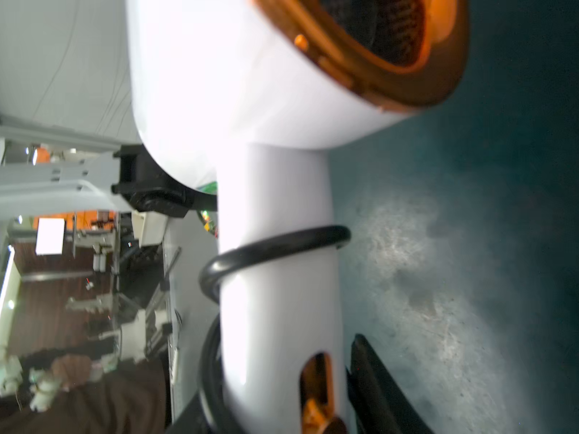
Which sits further from the lens, the spot at pixel (540,210) or the spot at pixel (221,347)?
A) the spot at pixel (540,210)
B) the spot at pixel (221,347)
A
Let me know the depth of the spot at pixel (144,371).
A) 32.8 in
B) 48.7 in
A
What depth does the camera see the spot at pixel (521,373) at?
A) 2.8 in
B) 5.1 in
B
Estimate how far from the lens the spot at pixel (511,369) is.
A) 5.2 in
B) 1.1 in
C) 11.0 in
D) 2.4 in
A
Let me know the depth of the spot at pixel (570,343).
A) 2.6 in
B) 0.8 in
C) 4.5 in
D) 1.5 in
C
Say whether the spot at pixel (534,165) is located less than 3 in from the camera that shot this.
A) Yes
B) No
B
How far is the spot at pixel (570,343) to the spot at pixel (534,165)?
A) 7.7 in
B) 5.0 in
C) 3.3 in
D) 11.9 in
C
